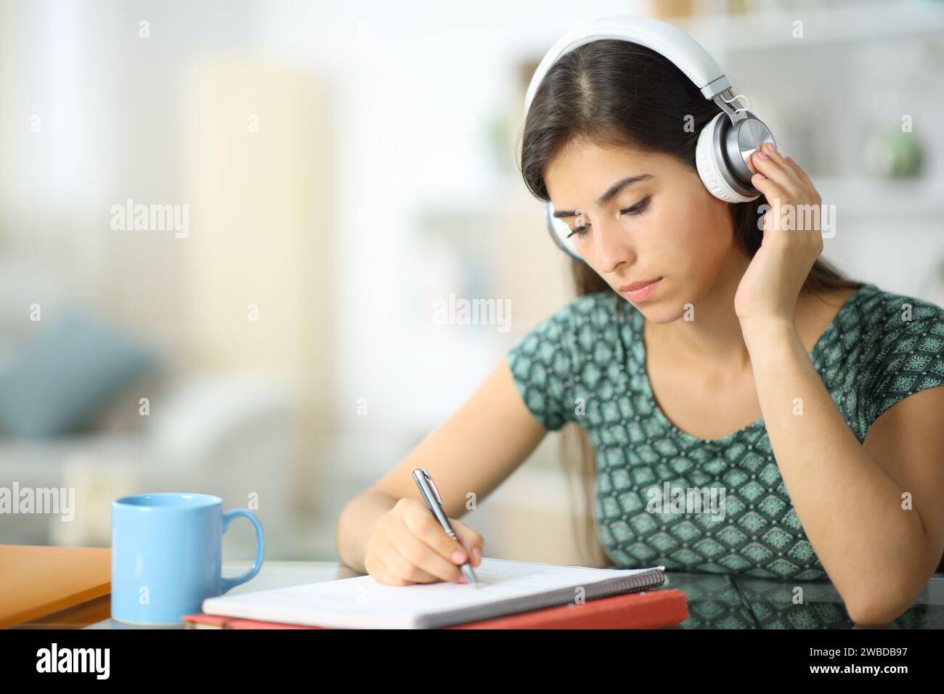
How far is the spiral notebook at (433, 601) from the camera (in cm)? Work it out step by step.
Endpoints: (260, 621), (664, 569)
Actual span: about 28.1 cm
Span in the image = sqrt((664 - 260)^2 + (621 - 569)^2) = 407 px
Focal length: about 960 px
Depth = focal length * actual span / span in the image = 960 * 28.1 / 407 = 66.3 cm
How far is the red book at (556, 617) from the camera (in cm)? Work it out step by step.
Endpoints: (185, 617), (687, 614)
Actual span: about 34.3 cm
Span in the image = sqrt((687 - 185)^2 + (617 - 614)^2) = 502 px
Depth = focal length * actual span / span in the image = 960 * 34.3 / 502 = 65.6 cm
